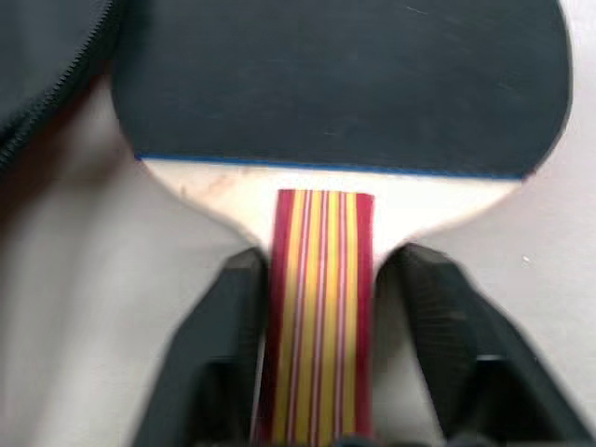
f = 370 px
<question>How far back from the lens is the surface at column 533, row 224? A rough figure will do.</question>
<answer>11 centimeters.</answer>
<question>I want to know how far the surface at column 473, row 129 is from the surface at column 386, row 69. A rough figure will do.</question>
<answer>3 centimeters.</answer>
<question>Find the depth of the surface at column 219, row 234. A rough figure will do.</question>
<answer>11 centimeters.</answer>
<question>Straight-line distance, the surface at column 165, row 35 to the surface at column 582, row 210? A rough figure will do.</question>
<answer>14 centimeters.</answer>
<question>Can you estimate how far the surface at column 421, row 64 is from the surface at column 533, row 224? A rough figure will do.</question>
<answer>6 centimeters.</answer>
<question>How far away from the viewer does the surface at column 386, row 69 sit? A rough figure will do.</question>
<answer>11 centimeters.</answer>
